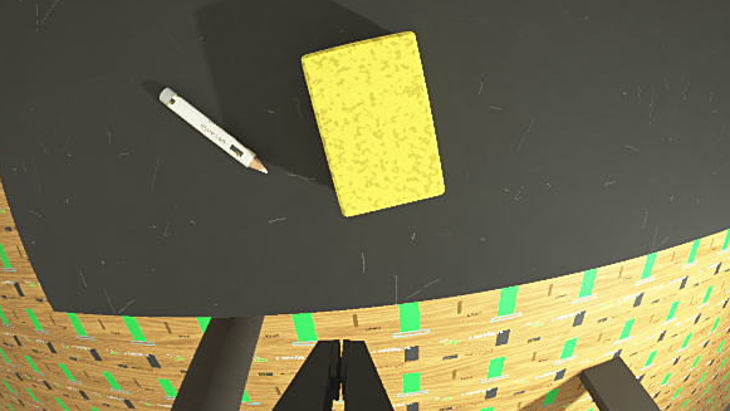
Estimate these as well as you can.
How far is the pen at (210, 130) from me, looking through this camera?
21.2 centimetres.
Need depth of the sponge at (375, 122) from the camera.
18.9 centimetres.
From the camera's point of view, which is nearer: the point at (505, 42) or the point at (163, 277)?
The point at (505, 42).
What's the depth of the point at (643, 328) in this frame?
131.5 centimetres.
